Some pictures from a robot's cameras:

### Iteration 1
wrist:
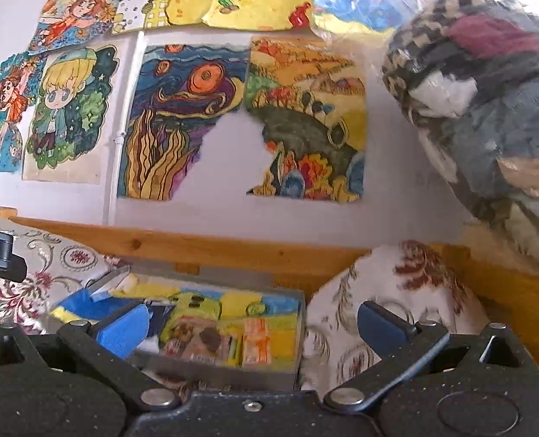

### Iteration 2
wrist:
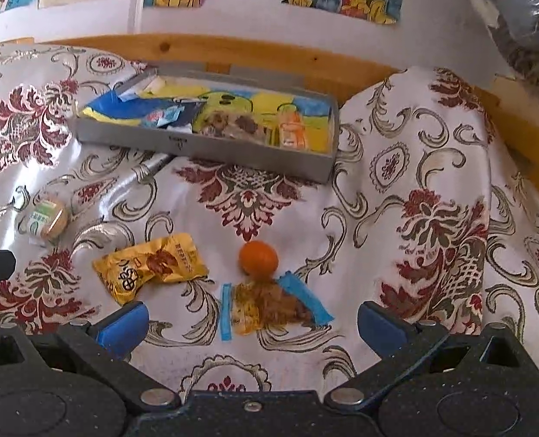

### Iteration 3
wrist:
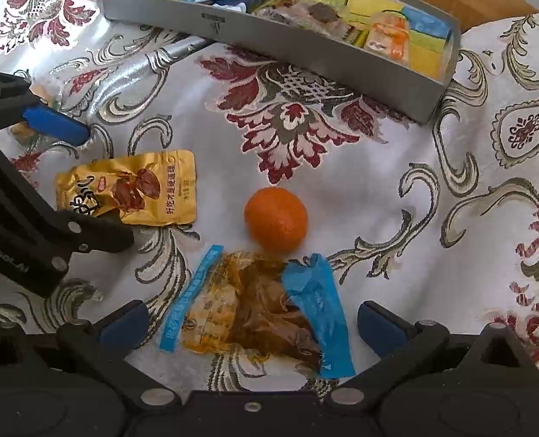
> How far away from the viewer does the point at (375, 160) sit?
~18.9 cm
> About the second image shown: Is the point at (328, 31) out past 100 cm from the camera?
No
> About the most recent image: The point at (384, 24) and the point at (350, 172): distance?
~15.8 cm
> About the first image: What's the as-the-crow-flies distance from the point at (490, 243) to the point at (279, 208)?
~43.1 cm
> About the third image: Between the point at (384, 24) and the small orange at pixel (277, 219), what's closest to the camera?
The small orange at pixel (277, 219)
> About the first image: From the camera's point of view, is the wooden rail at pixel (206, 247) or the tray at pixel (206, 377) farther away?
The wooden rail
